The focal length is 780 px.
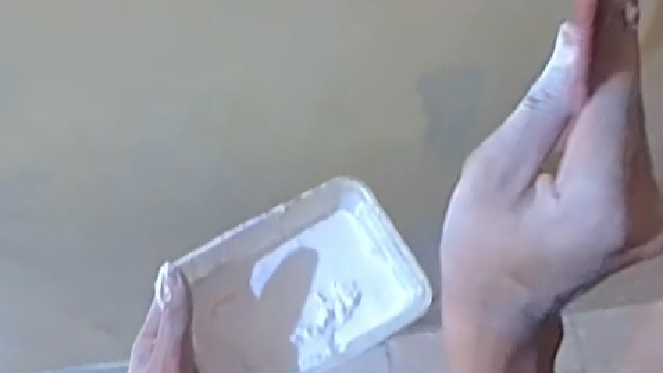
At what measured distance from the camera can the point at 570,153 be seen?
0.955ft

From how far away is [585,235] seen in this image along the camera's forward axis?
0.293 meters

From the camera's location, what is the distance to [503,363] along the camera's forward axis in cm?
34.4

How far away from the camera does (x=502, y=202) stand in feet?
1.037

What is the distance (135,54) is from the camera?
0.535m

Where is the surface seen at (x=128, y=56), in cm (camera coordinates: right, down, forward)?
(-14.0, -8.9, 53.7)

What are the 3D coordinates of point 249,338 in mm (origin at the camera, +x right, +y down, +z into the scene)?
(-61, 113, 570)

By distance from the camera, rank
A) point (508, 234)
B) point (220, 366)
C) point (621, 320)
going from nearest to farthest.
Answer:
point (508, 234)
point (220, 366)
point (621, 320)

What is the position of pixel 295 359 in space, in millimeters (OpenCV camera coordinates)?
(-27, 128, 567)

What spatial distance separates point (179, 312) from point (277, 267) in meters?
0.102

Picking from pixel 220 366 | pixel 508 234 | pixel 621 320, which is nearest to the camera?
pixel 508 234

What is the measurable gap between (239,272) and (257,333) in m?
0.049

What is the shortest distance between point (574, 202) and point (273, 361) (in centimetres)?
32.9

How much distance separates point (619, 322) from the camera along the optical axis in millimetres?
1669

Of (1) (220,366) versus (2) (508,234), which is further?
(1) (220,366)

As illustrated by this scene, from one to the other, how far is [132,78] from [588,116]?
36.3cm

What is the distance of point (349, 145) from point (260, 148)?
0.233ft

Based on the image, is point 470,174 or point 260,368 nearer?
point 470,174

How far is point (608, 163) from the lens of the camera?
28.3 centimetres

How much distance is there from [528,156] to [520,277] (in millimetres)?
49

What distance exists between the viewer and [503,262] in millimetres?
317

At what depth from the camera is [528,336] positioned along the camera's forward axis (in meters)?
0.342
